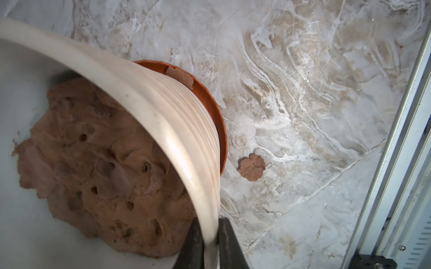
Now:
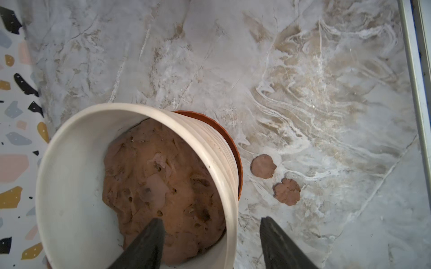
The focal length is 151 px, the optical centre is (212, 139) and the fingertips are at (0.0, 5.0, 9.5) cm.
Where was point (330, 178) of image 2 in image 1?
[296, 163]
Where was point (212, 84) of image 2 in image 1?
[195, 8]
